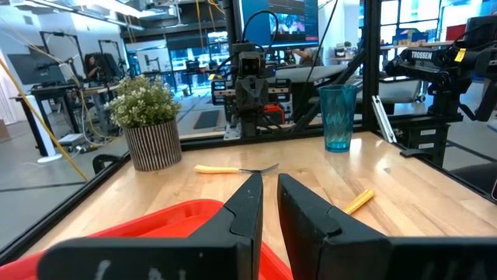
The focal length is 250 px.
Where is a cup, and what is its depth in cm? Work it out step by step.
Pixel: (337, 96)
Opposite edges: (322, 118), (353, 118)
Apparent span = 353 − 322 = 31 px
Physical span ≈ 7.5 cm
Distance from the camera = focal length × physical span ÷ apparent span = 250 × 7.5 ÷ 31 = 60.5 cm
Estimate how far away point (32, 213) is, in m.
2.210
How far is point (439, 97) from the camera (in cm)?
78.1
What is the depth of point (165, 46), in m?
5.230
